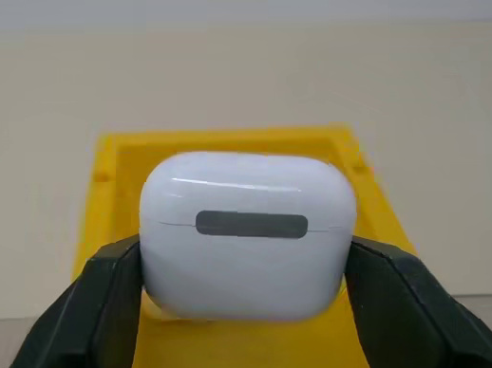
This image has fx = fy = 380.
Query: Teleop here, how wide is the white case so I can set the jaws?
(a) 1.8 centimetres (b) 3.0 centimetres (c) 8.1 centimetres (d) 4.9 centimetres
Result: (d)
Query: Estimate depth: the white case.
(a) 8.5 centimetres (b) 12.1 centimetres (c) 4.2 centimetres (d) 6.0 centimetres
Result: (a)
